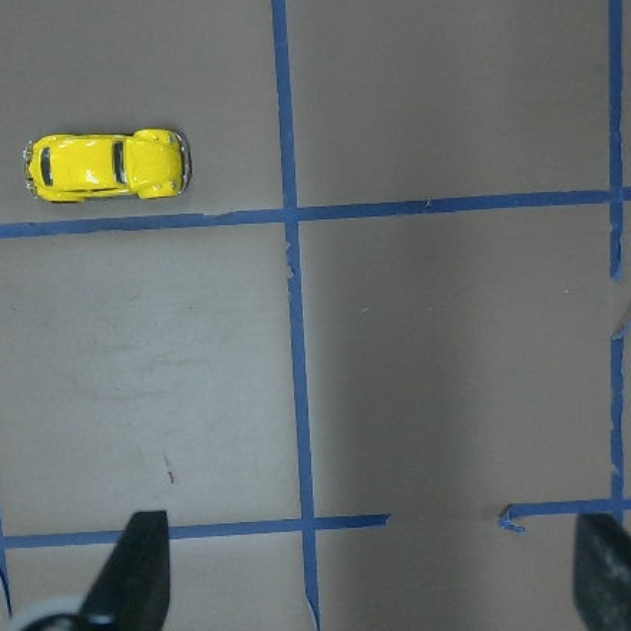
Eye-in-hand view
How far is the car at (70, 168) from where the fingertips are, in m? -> Approx. 0.364 m.
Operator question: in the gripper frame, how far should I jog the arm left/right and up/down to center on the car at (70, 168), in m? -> Left: 0.179 m and up: 0.106 m.
